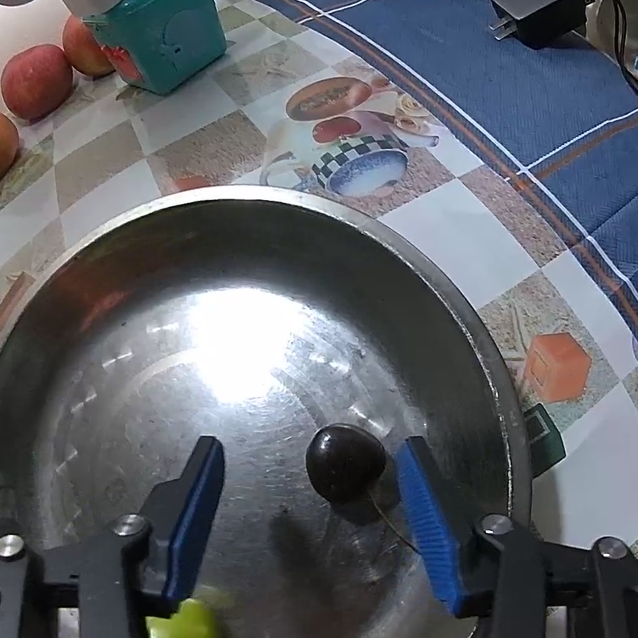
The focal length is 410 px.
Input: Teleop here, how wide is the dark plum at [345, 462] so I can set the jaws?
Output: About 0.027 meters, judging by the image.
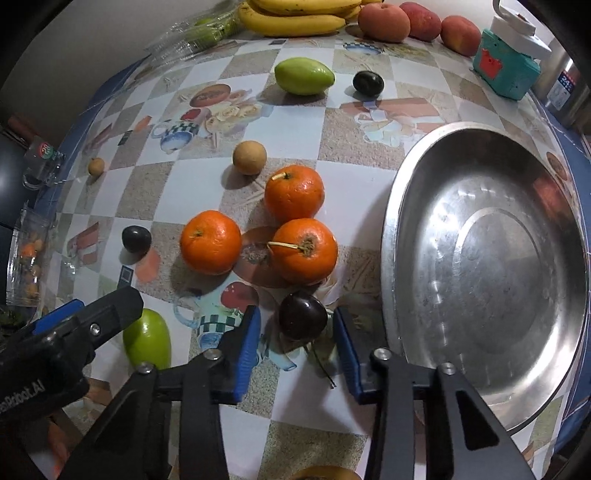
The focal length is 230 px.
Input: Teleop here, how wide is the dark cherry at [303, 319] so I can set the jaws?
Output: About 0.030 meters, judging by the image.
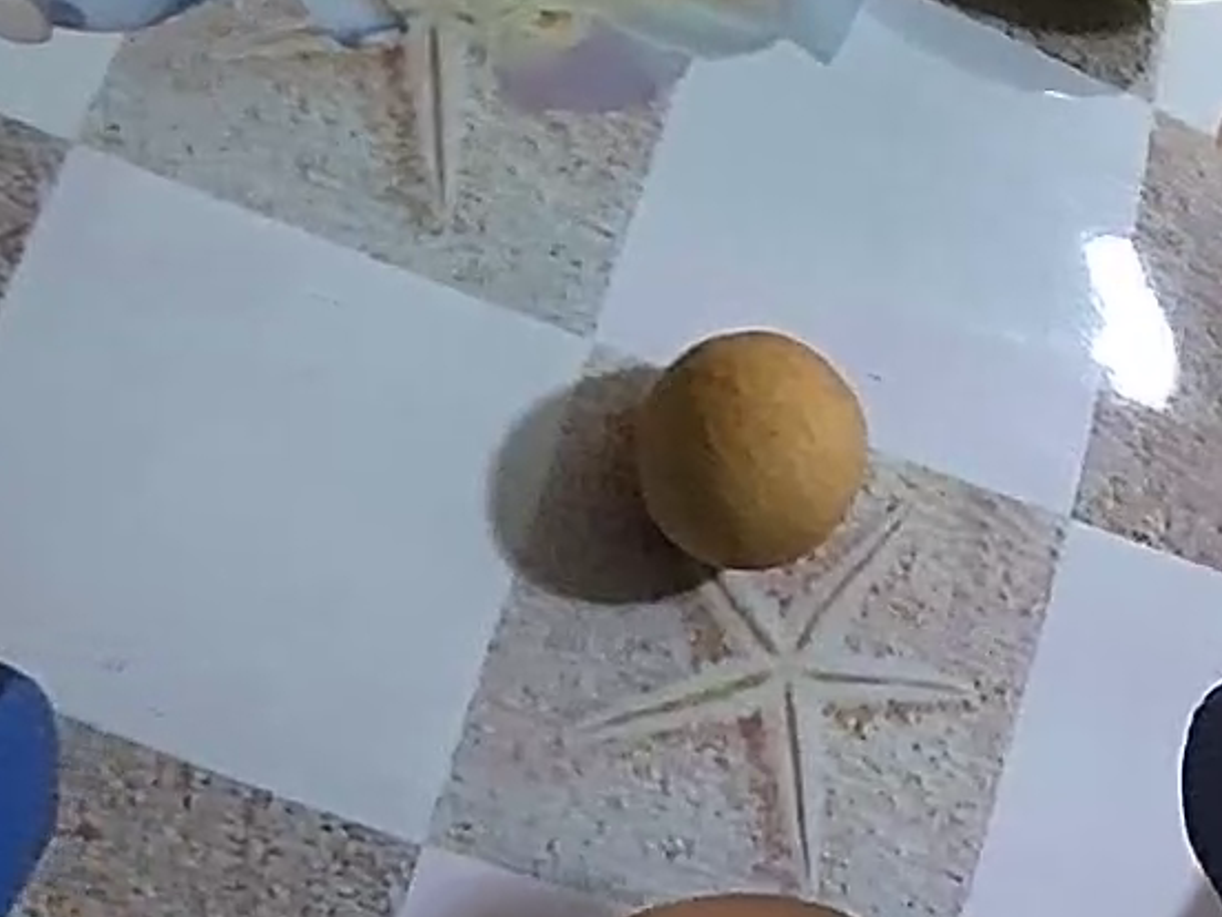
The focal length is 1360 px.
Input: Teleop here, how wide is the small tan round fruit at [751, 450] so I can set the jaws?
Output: About 0.026 meters, judging by the image.
